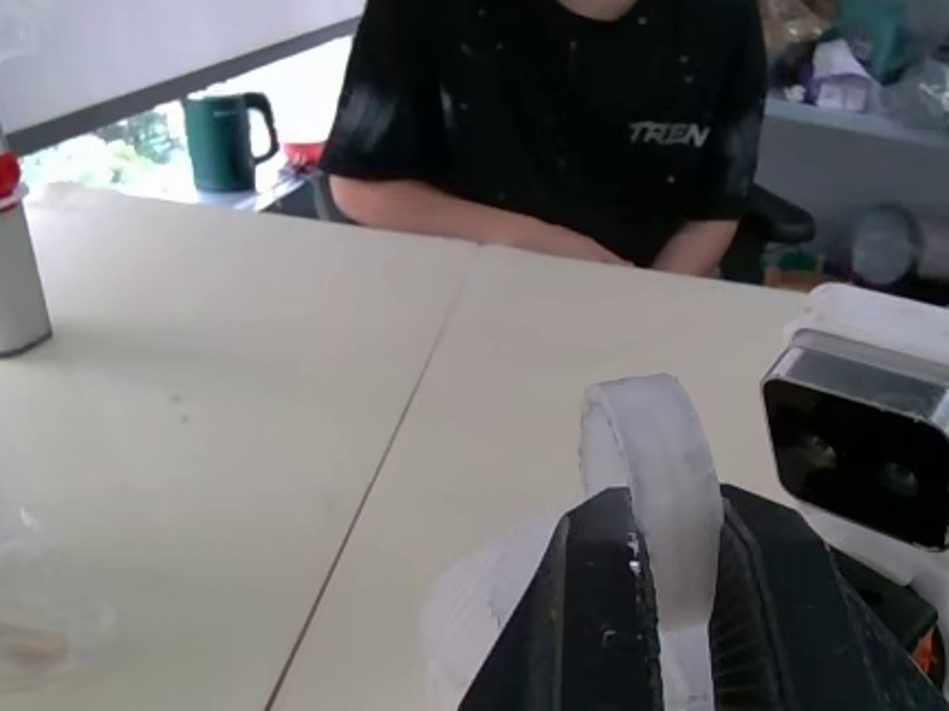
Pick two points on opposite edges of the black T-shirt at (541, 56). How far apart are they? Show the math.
Real size ≈ 42.2 cm
Edges: (369, 6), (760, 121)
Size in the image = √((760 − 369)² + (121 − 6)²) = 408 px
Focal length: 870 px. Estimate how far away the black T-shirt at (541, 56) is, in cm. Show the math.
Depth = focal length × real size / size in the image = 870 × 42.2 / 408 = 90.0 cm
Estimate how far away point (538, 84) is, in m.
0.873
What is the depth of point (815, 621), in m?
0.072
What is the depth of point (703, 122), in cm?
90.3
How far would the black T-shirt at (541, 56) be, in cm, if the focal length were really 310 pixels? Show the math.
Depth = focal length × real size / size in the image = 310 × 42.2 / 408 = 32.1 cm
